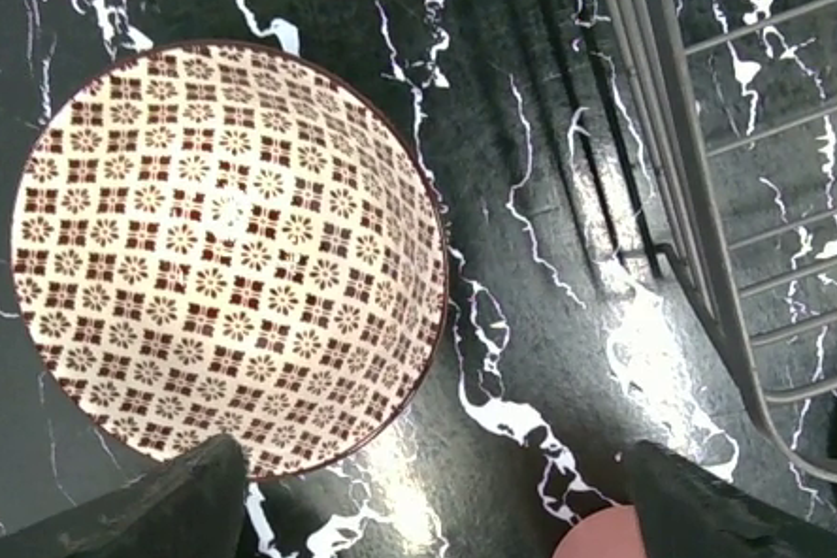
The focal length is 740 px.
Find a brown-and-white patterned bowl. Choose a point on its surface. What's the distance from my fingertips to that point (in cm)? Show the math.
Where the fingertips would meet: at (440, 451), depth ≈ 14.9 cm
Brown-and-white patterned bowl: at (230, 257), depth ≈ 24.1 cm
Forward = object depth − fingertip depth = 24.1 − 14.9 = 9.2 cm
Right of the fingertips ≈ -7.0 cm
Down from the fingertips ≈ -5.2 cm
Total distance = √(forward² + right² + down²) = √(9.2² + (-7.0)² + (-5.2)²) = 12.7 cm
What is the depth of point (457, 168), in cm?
24.6
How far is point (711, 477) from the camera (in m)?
0.117
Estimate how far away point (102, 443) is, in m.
0.268
